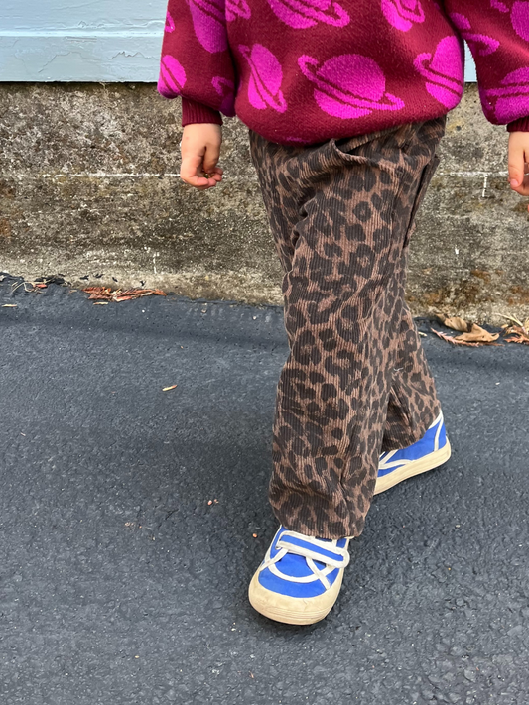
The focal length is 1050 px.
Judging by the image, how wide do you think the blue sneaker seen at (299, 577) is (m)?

0.083 m wide.

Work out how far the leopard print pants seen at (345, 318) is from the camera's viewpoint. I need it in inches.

36.3 in or so.

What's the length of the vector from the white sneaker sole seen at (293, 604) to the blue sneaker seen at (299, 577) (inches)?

The distance is about 1.1 in.

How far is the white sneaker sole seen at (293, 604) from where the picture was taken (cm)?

It's about 97.3 cm away.

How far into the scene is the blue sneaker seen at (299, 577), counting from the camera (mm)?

The camera is 990 mm from the blue sneaker seen at (299, 577).

